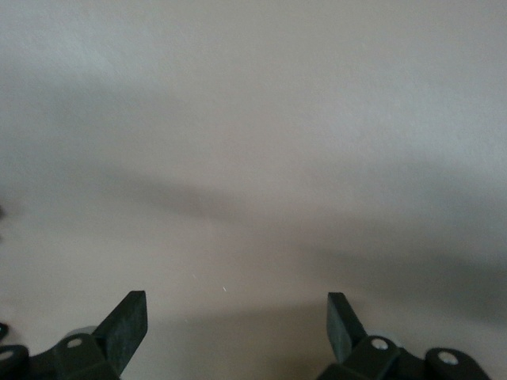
the metal bolt at (446, 356) side-to-side offset (millimetres; positive means right): 71
